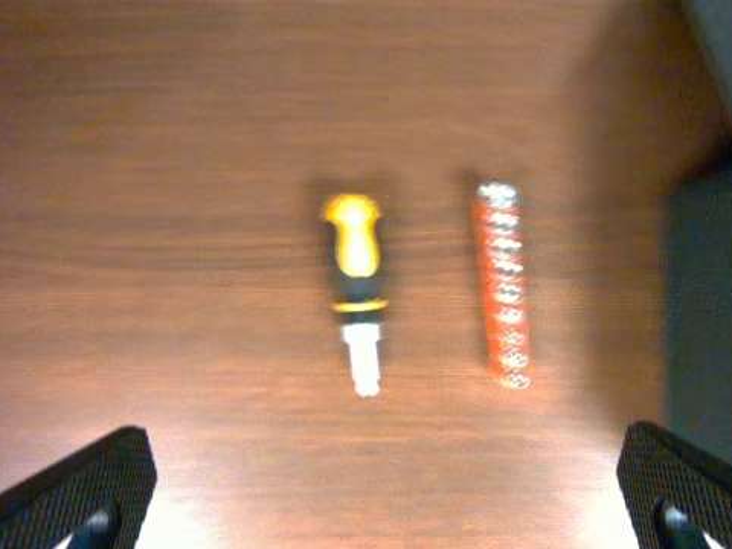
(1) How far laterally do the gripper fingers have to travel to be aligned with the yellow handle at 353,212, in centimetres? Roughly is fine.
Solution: 2 left
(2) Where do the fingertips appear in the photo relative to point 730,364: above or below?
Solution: below
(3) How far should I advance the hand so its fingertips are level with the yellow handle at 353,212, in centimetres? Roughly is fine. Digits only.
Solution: 20
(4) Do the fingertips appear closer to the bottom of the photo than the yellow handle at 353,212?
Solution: yes
